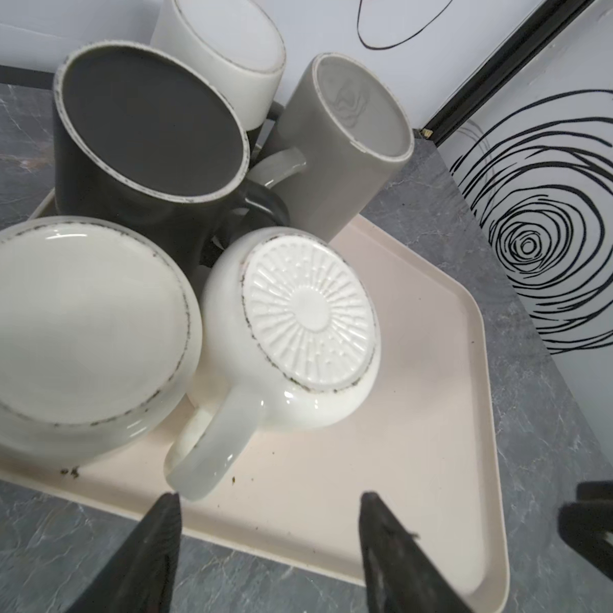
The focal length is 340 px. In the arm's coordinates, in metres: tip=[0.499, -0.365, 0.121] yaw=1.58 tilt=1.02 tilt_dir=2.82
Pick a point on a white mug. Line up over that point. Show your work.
White mug: at (54, 335)
Spot straight below the gripper: (170, 508)
Gap right in the image: about -0.064 m
Gap up in the image: about 0.048 m
Image right, in the arm's axes = (cos(yaw), sin(yaw)) = (cos(1.58), sin(1.58)) = (-0.009, 1.000)
Image up, in the arm's axes = (-sin(yaw), cos(yaw)) = (-1.000, -0.009)
Move = gap right * image right + gap up * image up = -0.064 * (-0.009, 1.000) + 0.048 * (-1.000, -0.009) = (-0.047, -0.064) m
Goal = tip + move = (0.499, -0.365) + (-0.047, -0.064) = (0.452, -0.429) m
Distance to move = sqrt((-0.047)^2 + (-0.064)^2) = 0.079 m
Already lined up (within 0.02 m)? 0.079 >= 0.02, so no
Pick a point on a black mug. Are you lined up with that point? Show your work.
Black mug: at (152, 154)
Spot straight below the gripper: (170, 508)
Gap right in the image: about -0.046 m
Gap up in the image: about 0.117 m
Image right, in the arm's axes = (cos(yaw), sin(yaw)) = (cos(1.58), sin(1.58)) = (-0.009, 1.000)
Image up, in the arm's axes = (-sin(yaw), cos(yaw)) = (-1.000, -0.009)
Move = gap right * image right + gap up * image up = -0.046 * (-0.009, 1.000) + 0.117 * (-1.000, -0.009) = (-0.117, -0.047) m
Goal = tip + move = (0.499, -0.365) + (-0.117, -0.047) = (0.382, -0.412) m
Distance to move = sqrt((-0.117)^2 + (-0.047)^2) = 0.126 m
Lined up (within 0.02 m)? 0.126 >= 0.02, so no
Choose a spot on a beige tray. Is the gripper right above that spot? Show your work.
Beige tray: at (411, 448)
Spot straight below the gripper: (170, 508)
Gap right in the image: about 0.181 m
Gap up in the image: about 0.036 m
Image right, in the arm's axes = (cos(yaw), sin(yaw)) = (cos(1.58), sin(1.58)) = (-0.009, 1.000)
Image up, in the arm's axes = (-sin(yaw), cos(yaw)) = (-1.000, -0.009)
Move = gap right * image right + gap up * image up = 0.181 * (-0.009, 1.000) + 0.036 * (-1.000, -0.009) = (-0.038, 0.181) m
Goal = tip + move = (0.499, -0.365) + (-0.038, 0.181) = (0.461, -0.184) m
Distance to move = sqrt((-0.038)^2 + 0.181^2) = 0.185 m
Lined up (within 0.02 m)? 0.185 >= 0.02, so no
